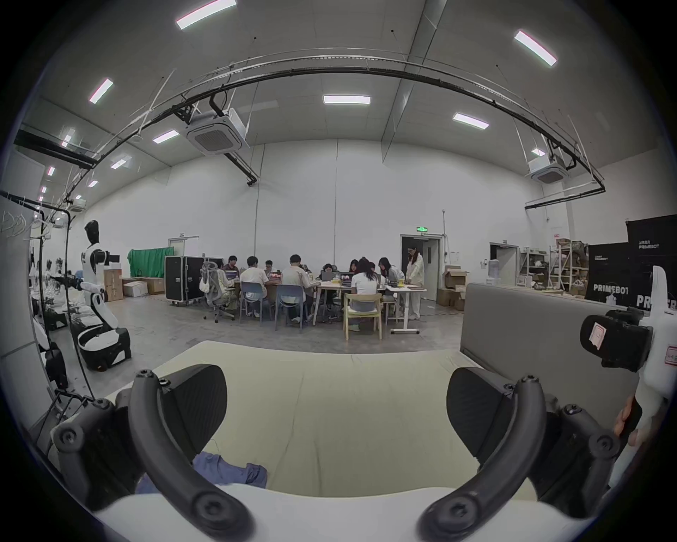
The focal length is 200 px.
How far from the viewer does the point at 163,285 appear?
212.36 inches

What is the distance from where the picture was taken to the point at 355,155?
19.622ft

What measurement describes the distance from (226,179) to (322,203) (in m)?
3.717

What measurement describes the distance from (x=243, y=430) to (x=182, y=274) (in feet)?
16.199

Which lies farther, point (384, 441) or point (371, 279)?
point (371, 279)

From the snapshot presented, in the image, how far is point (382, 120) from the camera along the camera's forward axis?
15.804 ft

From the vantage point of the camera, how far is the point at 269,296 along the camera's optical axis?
141.66 inches

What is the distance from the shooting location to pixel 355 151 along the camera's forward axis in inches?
235.32

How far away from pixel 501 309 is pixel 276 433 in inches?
48.13

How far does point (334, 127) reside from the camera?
17.382 ft

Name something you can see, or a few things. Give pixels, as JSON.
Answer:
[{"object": "crumpled blue cloth", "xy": [229, 473]}]

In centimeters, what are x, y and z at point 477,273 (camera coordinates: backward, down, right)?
(-610.9, 4.6, 501.4)

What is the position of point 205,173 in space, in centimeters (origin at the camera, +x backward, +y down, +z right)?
(-594.2, -375.6, -507.7)

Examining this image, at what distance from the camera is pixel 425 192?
237.17 inches

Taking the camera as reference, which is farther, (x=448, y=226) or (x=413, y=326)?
(x=448, y=226)

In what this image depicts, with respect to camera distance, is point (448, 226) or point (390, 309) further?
point (448, 226)

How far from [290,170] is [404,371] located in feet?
21.674

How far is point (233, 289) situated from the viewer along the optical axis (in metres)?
3.666
